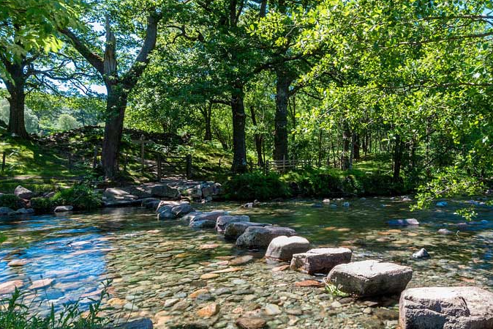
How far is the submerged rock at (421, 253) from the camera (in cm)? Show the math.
Edges: (412, 257), (427, 251)
Real size ≈ 30.7 cm
Apparent size = √((427 - 412)² + (257 - 251)²) = 16 px
Focal length ≈ 350 px
Distance from the camera = focal length · real size / apparent size = 350 · 30.7 / 16 = 671.6 cm
